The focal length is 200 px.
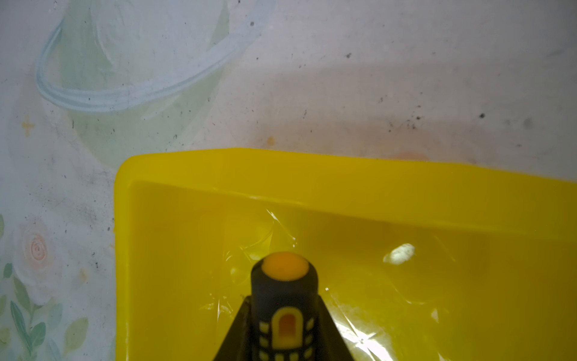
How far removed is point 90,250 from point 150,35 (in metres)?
0.195

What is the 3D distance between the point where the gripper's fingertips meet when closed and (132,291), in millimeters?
70

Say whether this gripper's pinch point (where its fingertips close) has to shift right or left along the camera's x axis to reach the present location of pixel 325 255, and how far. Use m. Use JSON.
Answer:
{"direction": "right", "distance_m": 0.028}

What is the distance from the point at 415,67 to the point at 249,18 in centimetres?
11.0

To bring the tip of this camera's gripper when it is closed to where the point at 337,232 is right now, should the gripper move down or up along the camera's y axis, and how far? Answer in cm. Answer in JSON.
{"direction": "up", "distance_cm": 2.5}

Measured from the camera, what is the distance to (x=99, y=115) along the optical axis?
185 millimetres

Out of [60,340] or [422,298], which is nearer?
[422,298]

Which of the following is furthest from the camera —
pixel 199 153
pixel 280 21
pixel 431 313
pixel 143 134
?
pixel 143 134

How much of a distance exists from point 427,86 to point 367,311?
0.412 ft

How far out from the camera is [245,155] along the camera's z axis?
0.224ft

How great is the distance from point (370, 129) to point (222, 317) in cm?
16.3

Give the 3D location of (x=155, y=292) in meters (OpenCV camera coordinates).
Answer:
(-0.066, 0.050, 0.104)

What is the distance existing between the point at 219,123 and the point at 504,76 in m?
0.165

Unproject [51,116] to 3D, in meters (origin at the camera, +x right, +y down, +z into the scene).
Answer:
(-0.233, -0.068, 0.204)

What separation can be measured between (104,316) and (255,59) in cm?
26.3

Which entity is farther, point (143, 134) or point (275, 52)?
point (143, 134)

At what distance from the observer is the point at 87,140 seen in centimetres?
19.1

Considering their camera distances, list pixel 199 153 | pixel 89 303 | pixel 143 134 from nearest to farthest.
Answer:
pixel 199 153 → pixel 143 134 → pixel 89 303

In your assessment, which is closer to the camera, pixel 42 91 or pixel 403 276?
pixel 403 276

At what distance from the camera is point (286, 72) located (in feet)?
0.436

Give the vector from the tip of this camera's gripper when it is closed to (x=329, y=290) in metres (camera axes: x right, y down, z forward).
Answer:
(0.031, 0.011, 0.035)

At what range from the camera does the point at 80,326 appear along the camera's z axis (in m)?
0.211

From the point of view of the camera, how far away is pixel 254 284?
70 millimetres

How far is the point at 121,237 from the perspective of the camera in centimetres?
9.2

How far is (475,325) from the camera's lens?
0.342 feet

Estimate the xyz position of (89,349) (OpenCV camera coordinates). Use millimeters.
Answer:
(-202, 157, 210)

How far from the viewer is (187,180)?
7.6 centimetres
